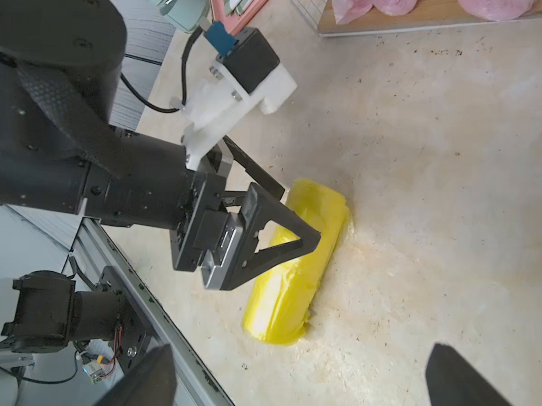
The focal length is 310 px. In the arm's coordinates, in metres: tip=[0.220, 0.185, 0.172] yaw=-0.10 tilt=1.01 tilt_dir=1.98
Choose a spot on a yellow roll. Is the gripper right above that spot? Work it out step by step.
Yellow roll: pixel (277, 312)
Going straight down, the gripper lands at: (448, 329)
Error right in the picture ≈ -0.121 m
Error up in the picture ≈ 0.009 m
Picture right, in the arm's axes = (cos(yaw), sin(yaw)) = (cos(-0.10), sin(-0.10)) = (0.995, -0.100)
Picture up, in the arm's axes = (-sin(yaw), cos(yaw)) = (0.100, 0.995)
Move = error right * picture right + error up * picture up = -0.121 * (0.995, -0.100) + 0.009 * (0.100, 0.995) = (-0.119, 0.021) m
Target = tip + move = (0.220, 0.185) + (-0.119, 0.021) = (0.101, 0.206) m
Length of the move = sqrt((-0.119)^2 + 0.021^2) = 0.121 m
Lined up (within 0.02 m)? 0.121 >= 0.02, so no
